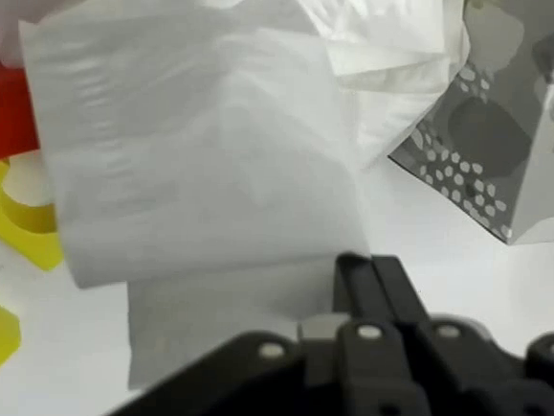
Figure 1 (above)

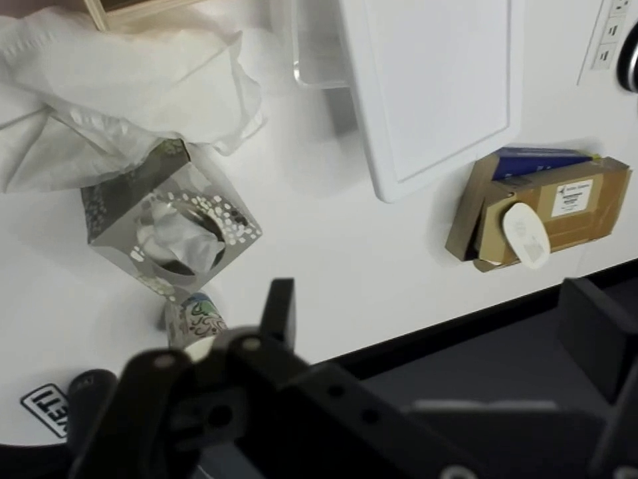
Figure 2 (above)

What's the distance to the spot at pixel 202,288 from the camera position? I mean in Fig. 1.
about 17.3 centimeters
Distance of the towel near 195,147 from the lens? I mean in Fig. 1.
about 16.8 centimeters
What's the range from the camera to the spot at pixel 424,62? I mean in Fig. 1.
about 31.2 centimeters
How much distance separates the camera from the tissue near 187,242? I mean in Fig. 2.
about 43.6 centimeters
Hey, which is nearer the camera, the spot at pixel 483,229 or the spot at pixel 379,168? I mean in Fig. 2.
the spot at pixel 379,168
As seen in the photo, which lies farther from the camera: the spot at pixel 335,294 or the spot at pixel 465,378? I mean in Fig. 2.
the spot at pixel 465,378
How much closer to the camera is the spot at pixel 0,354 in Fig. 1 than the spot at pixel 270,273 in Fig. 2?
33.8 centimeters
